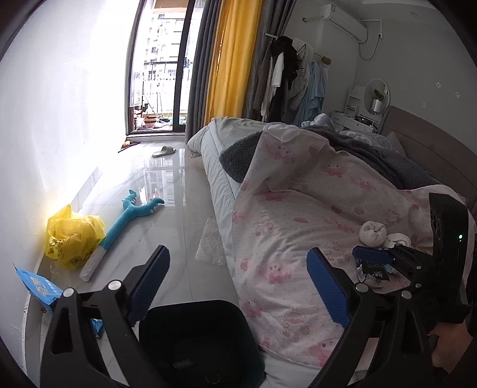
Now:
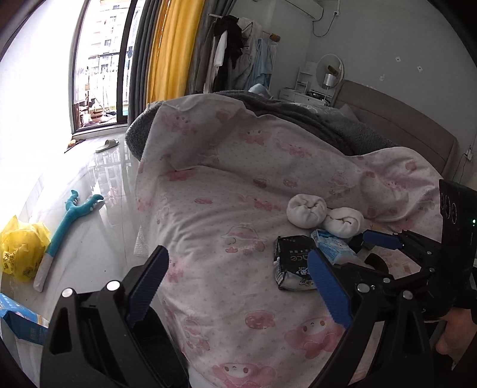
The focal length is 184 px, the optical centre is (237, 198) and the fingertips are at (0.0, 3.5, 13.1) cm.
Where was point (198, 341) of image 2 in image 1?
[298, 328]
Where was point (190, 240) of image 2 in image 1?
[296, 250]
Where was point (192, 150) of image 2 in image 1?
[286, 176]
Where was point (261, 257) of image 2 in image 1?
[348, 265]
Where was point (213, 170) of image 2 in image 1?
[302, 195]
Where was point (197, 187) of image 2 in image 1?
[293, 208]
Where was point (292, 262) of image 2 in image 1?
[369, 268]
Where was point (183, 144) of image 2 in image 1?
[283, 171]
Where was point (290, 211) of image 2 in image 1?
[363, 233]
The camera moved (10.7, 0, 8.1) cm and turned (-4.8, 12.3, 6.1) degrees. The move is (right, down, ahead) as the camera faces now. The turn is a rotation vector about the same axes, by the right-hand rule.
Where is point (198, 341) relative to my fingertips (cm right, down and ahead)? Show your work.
Match in image 1: (298, 328)
Lens distortion: too large to triangulate
Depth by eye ≈ 16.4 cm
Right of the camera ≈ -4.6 cm
Down from the camera ≈ 16.9 cm
Offset = (right, down, depth) - fingertips = (-4.6, 16.9, 16.4) - (0.0, 3.5, 13.1) = (-4.6, 13.4, 3.3) cm
Would the fingertips close on that exact spot? no
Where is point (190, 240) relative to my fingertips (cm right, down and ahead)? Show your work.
Match in image 1: (296, 250)
Lens distortion: too large to triangulate
Depth by eye ≈ 23.7 cm
Right of the camera ≈ -6.2 cm
Down from the camera ≈ 5.7 cm
Offset = (right, down, depth) - fingertips = (-6.2, 5.7, 23.7) - (0.0, 3.5, 13.1) = (-6.2, 2.2, 10.6) cm
Would the fingertips close on that exact spot? no
